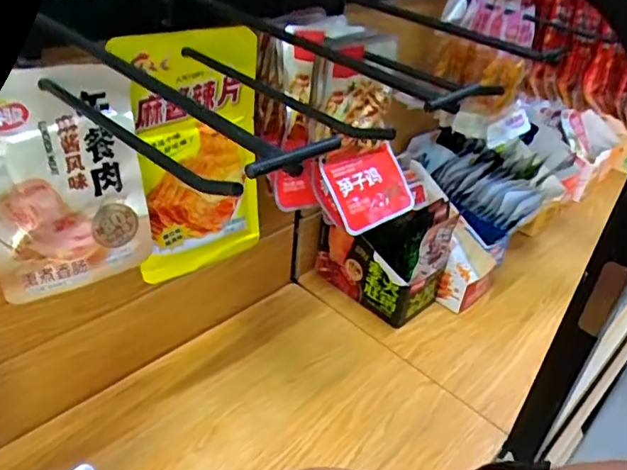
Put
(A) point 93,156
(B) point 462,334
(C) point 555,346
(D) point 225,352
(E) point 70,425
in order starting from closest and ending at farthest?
1. (A) point 93,156
2. (C) point 555,346
3. (E) point 70,425
4. (D) point 225,352
5. (B) point 462,334

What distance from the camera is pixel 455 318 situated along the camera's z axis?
0.667 metres

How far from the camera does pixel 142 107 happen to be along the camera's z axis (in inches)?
14.92

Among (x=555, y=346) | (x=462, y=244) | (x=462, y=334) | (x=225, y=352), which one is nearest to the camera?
(x=555, y=346)

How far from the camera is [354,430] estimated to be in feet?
1.737

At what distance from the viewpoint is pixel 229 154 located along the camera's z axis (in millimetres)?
436

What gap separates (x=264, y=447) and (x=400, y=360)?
0.186 m

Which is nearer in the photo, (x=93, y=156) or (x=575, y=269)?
(x=93, y=156)

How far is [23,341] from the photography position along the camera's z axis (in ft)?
1.479

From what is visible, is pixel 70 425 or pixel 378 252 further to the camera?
pixel 378 252

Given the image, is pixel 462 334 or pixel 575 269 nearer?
pixel 462 334

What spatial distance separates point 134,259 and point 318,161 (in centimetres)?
16.1

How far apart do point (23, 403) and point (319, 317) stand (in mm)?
320

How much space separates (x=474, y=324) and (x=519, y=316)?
0.248 feet

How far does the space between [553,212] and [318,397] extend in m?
0.496

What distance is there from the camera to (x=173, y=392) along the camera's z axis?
0.537m

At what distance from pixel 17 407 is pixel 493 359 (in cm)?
48.7

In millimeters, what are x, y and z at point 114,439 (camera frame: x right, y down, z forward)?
(-183, 188, 499)

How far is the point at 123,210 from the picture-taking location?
37.2cm

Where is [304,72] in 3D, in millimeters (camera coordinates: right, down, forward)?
(-7, -126, 421)

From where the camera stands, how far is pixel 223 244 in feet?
1.532

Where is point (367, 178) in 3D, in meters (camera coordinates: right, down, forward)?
(0.046, -0.047, 0.458)

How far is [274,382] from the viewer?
22.06 inches
